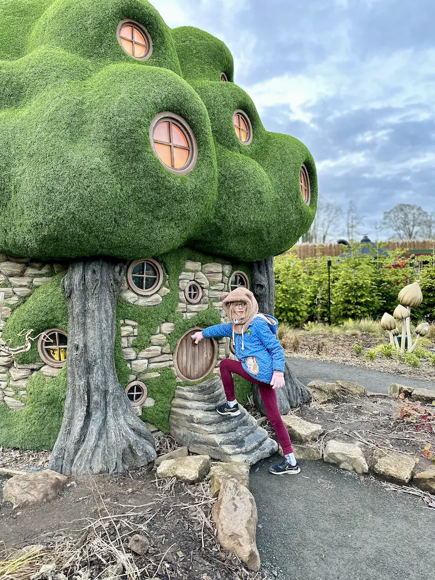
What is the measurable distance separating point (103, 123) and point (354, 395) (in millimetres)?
5979

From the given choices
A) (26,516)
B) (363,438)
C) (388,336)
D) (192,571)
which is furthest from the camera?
(388,336)

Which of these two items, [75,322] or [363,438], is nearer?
[75,322]

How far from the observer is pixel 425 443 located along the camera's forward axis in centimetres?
501

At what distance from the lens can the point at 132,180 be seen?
4031 millimetres

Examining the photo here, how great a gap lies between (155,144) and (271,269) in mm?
2970

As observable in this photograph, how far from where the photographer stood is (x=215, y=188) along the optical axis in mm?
4828

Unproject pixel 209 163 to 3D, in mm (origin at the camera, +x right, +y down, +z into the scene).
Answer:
(-95, -1562, 4660)

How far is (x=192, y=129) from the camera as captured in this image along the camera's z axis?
4.55 meters

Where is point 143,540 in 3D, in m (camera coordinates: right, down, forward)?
(-0.56, 1.90, 2.86)

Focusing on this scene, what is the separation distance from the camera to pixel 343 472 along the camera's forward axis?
4.54 metres

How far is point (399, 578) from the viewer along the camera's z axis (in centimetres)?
294

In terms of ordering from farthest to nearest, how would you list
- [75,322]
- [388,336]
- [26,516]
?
[388,336], [75,322], [26,516]

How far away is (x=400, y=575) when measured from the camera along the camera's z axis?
2.97m

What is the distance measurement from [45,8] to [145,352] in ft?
16.4

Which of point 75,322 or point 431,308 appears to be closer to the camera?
point 75,322

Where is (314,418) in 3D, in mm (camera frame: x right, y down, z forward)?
(1532, 2035, 5965)

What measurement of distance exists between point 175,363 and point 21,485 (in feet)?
7.12

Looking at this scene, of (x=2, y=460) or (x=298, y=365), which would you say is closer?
(x=2, y=460)

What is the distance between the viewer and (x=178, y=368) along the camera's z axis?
5.18 m

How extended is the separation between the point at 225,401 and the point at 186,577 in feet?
8.12

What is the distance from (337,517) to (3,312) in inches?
178

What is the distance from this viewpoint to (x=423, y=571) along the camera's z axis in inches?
119
